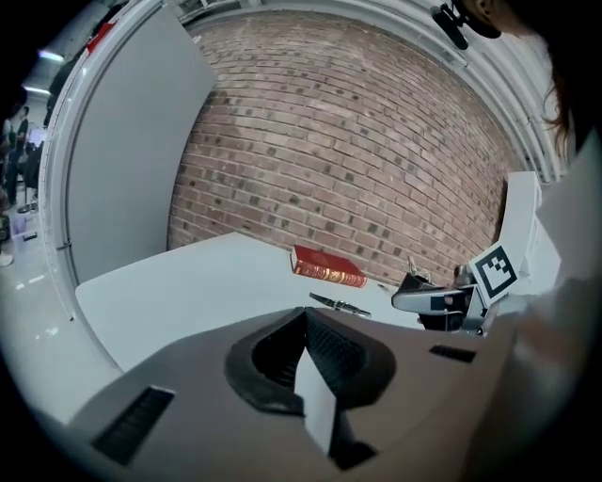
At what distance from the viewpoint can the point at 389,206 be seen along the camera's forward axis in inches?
23.12

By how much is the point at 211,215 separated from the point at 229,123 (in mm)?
462

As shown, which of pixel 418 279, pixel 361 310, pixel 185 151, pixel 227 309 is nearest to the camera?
pixel 227 309

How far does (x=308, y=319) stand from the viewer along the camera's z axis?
96 mm

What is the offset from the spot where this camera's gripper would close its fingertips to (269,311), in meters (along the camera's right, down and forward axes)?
(-0.069, 0.085, 0.142)

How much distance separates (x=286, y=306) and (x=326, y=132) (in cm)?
68.0

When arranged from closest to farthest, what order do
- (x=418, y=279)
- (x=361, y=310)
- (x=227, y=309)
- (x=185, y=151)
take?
(x=227, y=309), (x=361, y=310), (x=418, y=279), (x=185, y=151)

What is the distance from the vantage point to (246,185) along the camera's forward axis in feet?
1.945

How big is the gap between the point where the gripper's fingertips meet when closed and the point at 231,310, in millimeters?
185

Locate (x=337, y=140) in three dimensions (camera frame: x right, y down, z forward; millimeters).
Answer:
(157, -434, 540)

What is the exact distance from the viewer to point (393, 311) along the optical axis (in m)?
0.388

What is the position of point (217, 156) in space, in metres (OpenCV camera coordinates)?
(-0.401, -0.398, 0.568)

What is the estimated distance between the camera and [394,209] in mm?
588

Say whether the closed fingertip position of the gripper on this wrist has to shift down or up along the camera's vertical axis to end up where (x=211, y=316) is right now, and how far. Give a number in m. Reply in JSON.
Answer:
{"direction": "down", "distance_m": 0.071}

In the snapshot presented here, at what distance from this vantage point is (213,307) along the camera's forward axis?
0.681 ft

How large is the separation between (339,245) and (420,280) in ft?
1.177

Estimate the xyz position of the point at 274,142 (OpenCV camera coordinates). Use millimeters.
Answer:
(-120, -429, 552)

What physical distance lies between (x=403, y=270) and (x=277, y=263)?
0.649 m

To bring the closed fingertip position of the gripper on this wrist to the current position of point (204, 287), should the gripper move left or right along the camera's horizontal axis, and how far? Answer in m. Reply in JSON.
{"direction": "left", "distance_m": 0.199}

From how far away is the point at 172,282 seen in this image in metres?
0.209

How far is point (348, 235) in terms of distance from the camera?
621 millimetres

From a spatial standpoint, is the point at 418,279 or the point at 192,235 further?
the point at 192,235

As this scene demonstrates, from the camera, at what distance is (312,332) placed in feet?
0.300

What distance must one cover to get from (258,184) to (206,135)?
0.411 m

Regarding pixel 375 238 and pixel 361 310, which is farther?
pixel 375 238

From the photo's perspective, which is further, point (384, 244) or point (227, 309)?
point (384, 244)

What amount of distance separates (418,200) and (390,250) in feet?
0.944
